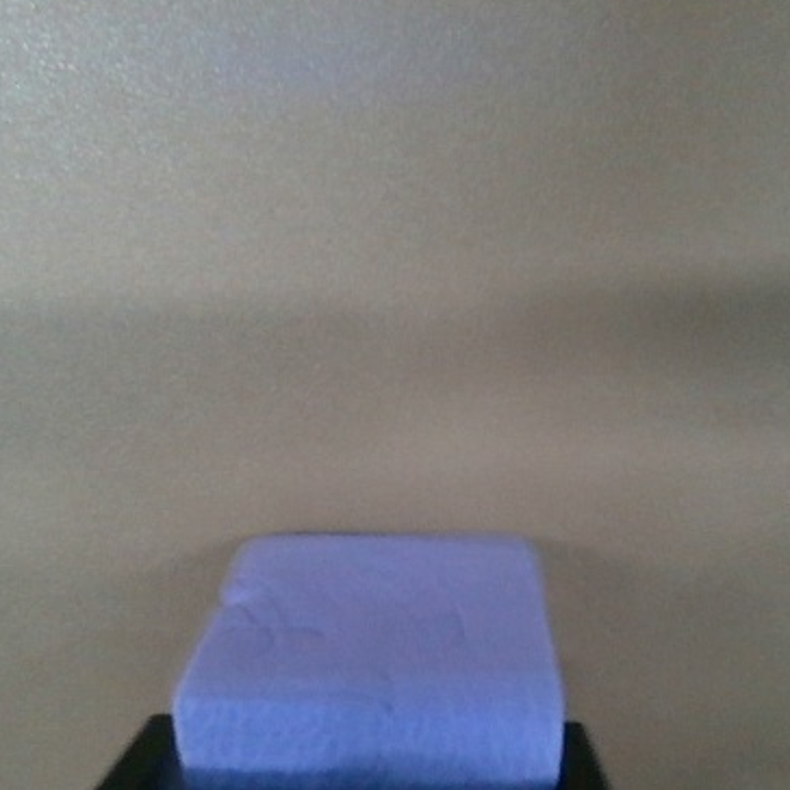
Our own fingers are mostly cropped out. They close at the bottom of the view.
**Question:** In the gripper frame, how far must I translate up or down so I'm aligned with the light blue block seen at x=367, y=691 (millimetres)? Roughly is fine.
**Answer:** up by 34

**Question:** Where is the light blue block seen at x=367, y=691 left-right relative to the gripper fingers, and how far (millimetres)? Roughly is fine.
**Answer:** right by 3

